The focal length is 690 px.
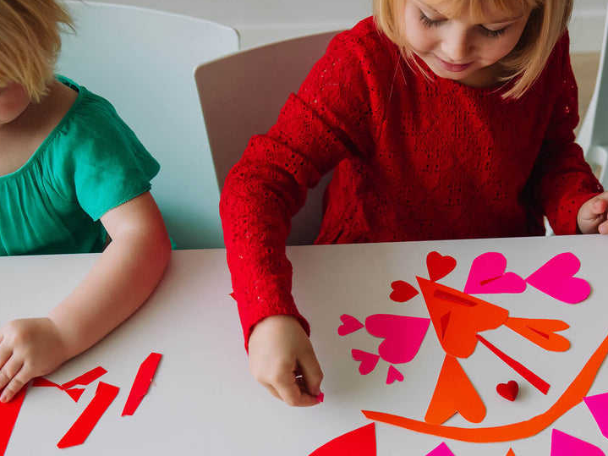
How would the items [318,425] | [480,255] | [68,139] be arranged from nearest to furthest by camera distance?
[318,425]
[480,255]
[68,139]

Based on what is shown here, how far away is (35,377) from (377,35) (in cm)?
56

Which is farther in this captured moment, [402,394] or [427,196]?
[427,196]

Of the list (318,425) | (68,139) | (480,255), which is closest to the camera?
(318,425)

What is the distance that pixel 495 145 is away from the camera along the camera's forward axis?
92cm

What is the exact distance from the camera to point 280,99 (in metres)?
1.06

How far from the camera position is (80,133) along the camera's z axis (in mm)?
964

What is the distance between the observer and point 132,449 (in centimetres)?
66

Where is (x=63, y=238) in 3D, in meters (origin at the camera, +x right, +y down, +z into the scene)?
(-0.34, 0.02, 1.06)

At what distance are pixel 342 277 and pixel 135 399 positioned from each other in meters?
0.25

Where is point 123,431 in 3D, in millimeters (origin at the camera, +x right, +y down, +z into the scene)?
(-166, 192, 676)

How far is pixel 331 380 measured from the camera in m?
0.69

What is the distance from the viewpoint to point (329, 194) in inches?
42.4

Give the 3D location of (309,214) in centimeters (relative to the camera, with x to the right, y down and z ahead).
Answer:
(1, -2, 115)

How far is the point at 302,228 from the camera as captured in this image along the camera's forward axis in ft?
3.79

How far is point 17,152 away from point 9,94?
0.12m

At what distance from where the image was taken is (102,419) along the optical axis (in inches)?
27.2

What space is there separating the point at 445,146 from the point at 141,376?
48 centimetres

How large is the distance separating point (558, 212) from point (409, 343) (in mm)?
367

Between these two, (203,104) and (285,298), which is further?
(203,104)

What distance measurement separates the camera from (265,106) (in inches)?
41.6

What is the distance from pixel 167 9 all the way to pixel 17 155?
5.67 feet

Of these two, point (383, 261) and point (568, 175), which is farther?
point (568, 175)
